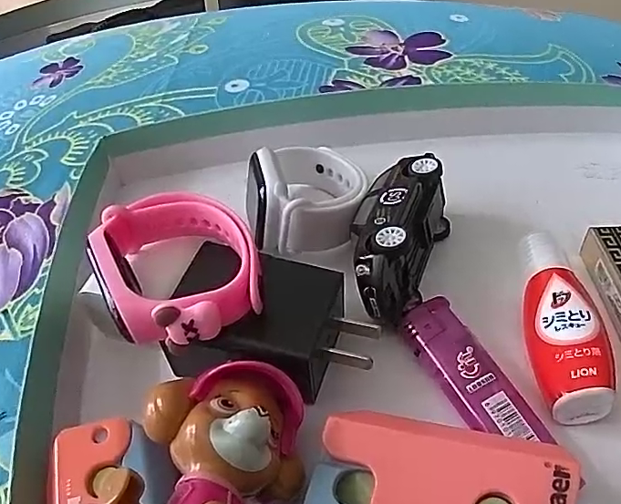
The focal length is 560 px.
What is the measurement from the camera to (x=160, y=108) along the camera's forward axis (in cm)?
32.9

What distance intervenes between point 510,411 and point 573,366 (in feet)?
0.08

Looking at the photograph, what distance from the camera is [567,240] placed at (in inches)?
8.77

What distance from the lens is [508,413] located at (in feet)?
0.51

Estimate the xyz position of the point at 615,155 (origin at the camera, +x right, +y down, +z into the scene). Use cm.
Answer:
(16.1, -5.9, 26.8)

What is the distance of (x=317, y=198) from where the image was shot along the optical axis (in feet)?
0.82

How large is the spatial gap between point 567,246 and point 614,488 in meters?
0.11

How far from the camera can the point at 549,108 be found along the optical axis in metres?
0.28

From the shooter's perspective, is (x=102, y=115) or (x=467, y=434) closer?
(x=467, y=434)

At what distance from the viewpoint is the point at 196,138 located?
0.27 meters

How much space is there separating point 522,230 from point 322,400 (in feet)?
0.38

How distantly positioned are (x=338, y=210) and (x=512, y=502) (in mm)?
121

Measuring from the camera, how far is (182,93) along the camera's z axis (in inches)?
13.29

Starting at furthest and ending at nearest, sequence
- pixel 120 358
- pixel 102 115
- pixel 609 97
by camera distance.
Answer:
1. pixel 102 115
2. pixel 609 97
3. pixel 120 358

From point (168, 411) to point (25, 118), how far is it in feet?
0.96

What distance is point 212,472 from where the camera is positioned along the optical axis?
0.13 m

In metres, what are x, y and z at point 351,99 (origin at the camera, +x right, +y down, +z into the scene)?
(0.019, -0.075, 0.268)

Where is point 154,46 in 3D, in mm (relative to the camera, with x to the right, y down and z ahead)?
(-117, -157, 390)

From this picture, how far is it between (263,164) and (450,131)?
0.11m

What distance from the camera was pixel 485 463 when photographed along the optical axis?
128mm

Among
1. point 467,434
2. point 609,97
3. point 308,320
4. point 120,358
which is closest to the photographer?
point 467,434

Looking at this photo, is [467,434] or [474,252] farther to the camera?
[474,252]

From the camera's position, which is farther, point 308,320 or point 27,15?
point 27,15
